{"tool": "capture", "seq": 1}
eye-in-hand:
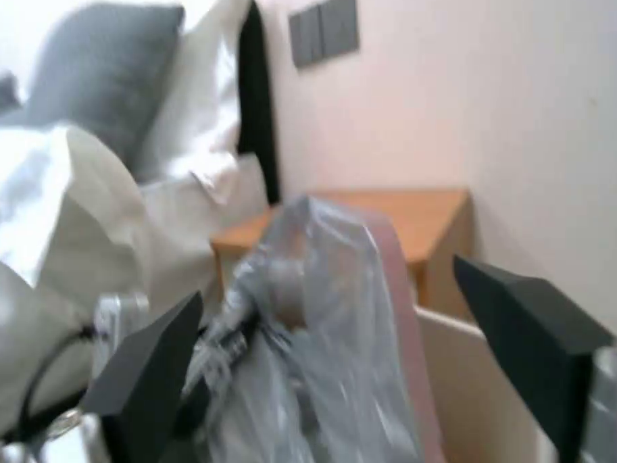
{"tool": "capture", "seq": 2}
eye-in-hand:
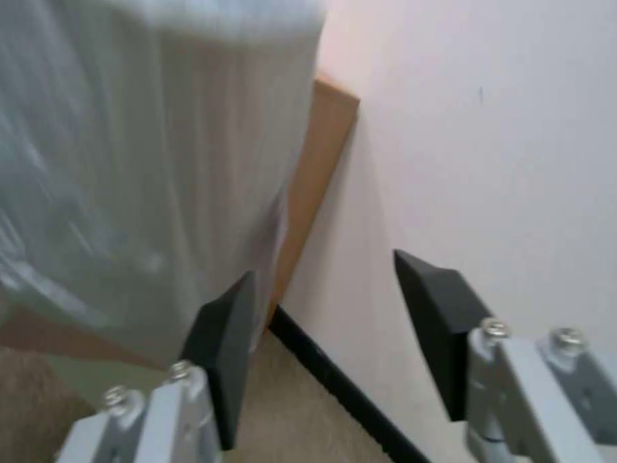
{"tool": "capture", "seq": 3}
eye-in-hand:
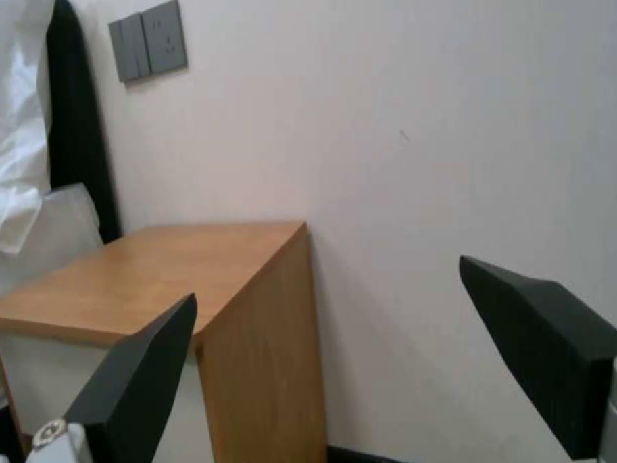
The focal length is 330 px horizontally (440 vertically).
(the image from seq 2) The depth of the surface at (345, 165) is 66 centimetres.
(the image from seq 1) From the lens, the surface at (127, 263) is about 47 centimetres away.
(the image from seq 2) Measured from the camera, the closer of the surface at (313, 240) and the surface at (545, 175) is the surface at (545, 175).
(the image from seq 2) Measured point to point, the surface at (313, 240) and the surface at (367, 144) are 19 centimetres apart.
